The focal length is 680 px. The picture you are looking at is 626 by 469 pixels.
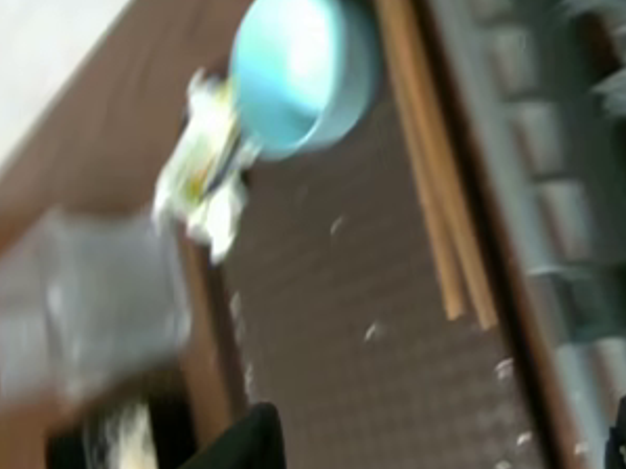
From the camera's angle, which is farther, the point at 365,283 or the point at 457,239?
the point at 365,283

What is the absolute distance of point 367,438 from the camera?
48.0cm

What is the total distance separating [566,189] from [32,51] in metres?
0.713

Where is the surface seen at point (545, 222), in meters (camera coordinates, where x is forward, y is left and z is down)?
(0.265, -0.094, -0.005)

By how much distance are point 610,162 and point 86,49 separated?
2.271 ft

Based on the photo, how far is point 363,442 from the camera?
483 mm

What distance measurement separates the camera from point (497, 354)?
1.280 ft

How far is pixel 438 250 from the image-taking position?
1.371ft

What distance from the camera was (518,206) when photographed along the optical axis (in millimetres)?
264

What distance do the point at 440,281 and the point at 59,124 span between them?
65.8 cm

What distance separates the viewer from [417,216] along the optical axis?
43.7 centimetres

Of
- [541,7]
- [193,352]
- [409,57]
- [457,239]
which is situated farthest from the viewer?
[193,352]

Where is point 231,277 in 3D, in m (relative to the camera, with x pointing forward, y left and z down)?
(0.609, 0.067, 0.036)

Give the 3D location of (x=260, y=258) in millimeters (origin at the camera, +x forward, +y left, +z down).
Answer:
(574, 40, 19)

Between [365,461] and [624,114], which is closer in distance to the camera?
[624,114]

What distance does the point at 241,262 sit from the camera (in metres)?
0.596

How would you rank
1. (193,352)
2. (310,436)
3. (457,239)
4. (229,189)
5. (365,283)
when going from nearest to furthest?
(457,239) < (365,283) < (310,436) < (229,189) < (193,352)

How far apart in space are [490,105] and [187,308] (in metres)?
0.456

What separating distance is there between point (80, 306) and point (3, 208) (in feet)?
1.791

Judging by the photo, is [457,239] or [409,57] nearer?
[457,239]

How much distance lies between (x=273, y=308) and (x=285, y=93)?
6.75 inches

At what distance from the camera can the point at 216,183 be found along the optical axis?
1.856 ft

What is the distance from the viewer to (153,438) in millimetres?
647
